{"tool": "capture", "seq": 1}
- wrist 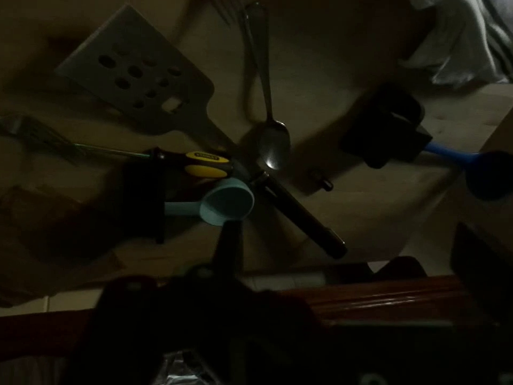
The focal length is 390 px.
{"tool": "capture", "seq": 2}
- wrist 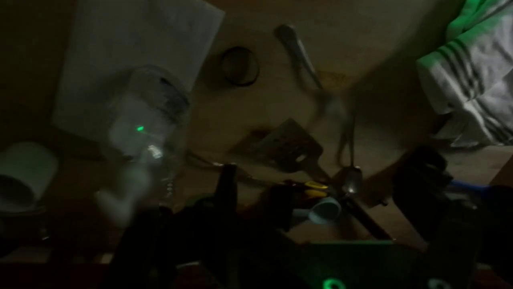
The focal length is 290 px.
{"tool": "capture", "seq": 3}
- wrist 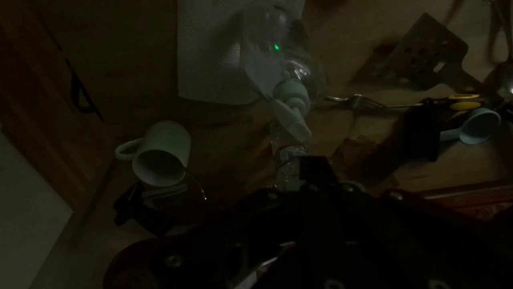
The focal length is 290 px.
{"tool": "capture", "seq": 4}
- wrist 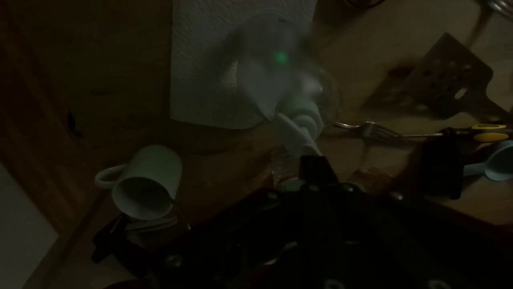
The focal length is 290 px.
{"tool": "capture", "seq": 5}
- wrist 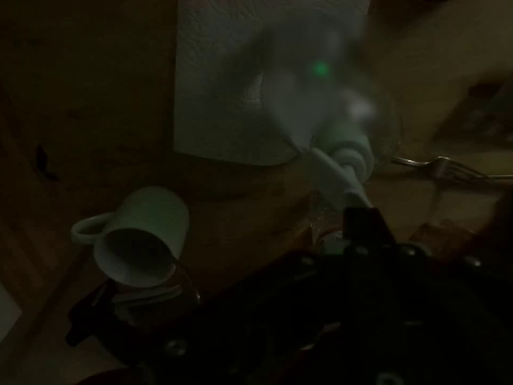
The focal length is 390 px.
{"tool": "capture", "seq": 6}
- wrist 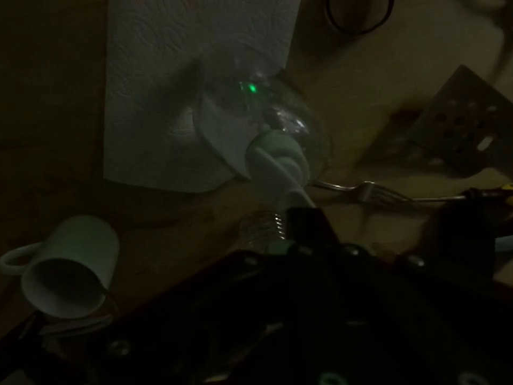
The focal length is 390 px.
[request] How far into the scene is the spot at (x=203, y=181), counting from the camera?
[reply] 17 inches.
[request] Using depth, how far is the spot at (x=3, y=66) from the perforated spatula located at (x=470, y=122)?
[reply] 19 inches.
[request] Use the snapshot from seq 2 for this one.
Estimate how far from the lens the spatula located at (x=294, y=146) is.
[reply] 22 inches.
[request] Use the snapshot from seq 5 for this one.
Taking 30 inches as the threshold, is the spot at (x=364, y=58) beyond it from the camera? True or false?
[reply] False.
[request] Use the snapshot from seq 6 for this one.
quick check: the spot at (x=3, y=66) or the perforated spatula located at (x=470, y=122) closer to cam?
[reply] The spot at (x=3, y=66).
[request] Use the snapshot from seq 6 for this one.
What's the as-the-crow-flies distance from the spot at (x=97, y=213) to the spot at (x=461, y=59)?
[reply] 17 inches.
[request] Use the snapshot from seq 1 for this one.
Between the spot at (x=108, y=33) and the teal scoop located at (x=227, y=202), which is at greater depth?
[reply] The teal scoop located at (x=227, y=202).
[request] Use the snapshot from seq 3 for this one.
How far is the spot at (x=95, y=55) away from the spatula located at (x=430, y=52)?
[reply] 20 inches.
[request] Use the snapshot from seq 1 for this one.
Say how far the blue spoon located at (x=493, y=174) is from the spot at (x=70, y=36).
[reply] 24 inches.
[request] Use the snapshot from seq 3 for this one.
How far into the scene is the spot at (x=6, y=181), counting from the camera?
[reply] 58 inches.
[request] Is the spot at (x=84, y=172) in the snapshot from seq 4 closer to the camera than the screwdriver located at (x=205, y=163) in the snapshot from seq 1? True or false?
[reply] False.
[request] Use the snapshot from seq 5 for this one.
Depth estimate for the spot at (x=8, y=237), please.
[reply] 63 inches.
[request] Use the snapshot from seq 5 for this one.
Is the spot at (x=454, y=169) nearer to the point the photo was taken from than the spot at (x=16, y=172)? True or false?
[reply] True.
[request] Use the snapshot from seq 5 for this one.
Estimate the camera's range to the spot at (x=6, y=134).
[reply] 54 inches.
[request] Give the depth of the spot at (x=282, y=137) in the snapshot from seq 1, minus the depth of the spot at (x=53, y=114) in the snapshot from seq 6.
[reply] 3 inches.
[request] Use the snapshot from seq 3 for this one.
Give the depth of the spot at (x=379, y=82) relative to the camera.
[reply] 20 inches.
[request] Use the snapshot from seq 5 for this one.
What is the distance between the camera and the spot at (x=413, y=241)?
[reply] 20 inches.
